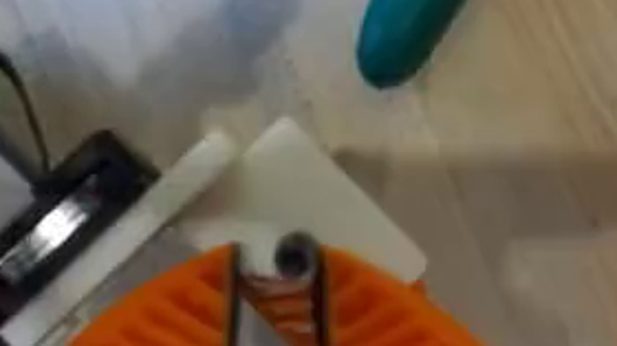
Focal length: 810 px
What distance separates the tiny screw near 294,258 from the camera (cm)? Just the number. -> 19.5
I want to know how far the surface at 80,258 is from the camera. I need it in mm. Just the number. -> 181
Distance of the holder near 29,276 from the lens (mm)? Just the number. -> 179
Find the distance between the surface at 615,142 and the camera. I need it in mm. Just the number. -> 354
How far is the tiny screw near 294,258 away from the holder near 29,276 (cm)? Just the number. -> 6.2
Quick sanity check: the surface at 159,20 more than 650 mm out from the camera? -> No.
